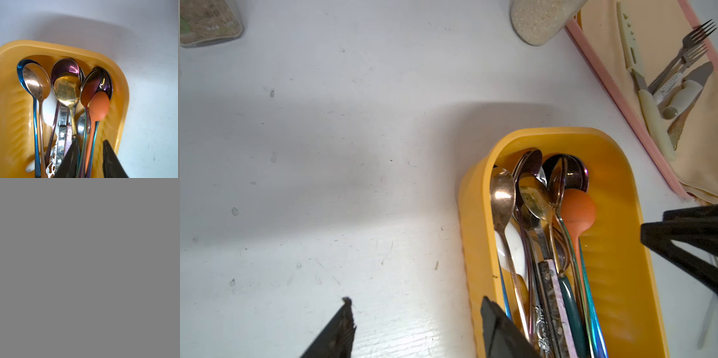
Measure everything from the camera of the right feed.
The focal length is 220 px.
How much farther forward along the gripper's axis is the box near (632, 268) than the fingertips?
8.7 cm.
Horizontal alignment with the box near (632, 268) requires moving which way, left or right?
Right.
